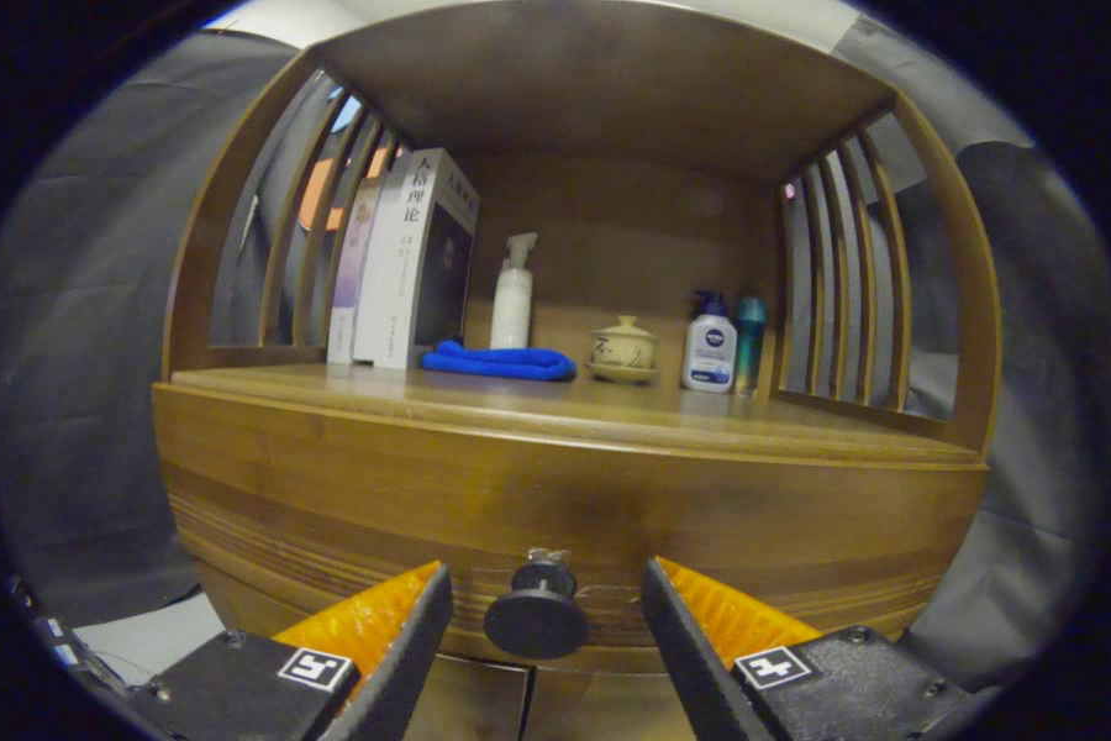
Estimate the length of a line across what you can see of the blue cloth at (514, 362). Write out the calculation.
True size ≈ 14.1 cm
Edges: (425, 355), (574, 367)
Size in the image = √((574 - 425)² + (367 - 355)²) = 149 px
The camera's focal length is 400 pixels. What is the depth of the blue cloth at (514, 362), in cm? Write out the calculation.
Depth = focal length · true size / size in the image = 400 · 14.1 / 149 = 37.9 cm
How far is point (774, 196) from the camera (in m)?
0.43
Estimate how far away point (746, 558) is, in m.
0.15
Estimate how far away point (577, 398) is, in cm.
24.1
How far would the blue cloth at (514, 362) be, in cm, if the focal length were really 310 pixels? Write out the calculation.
Depth = focal length · true size / size in the image = 310 · 14.1 / 149 = 29.3 cm
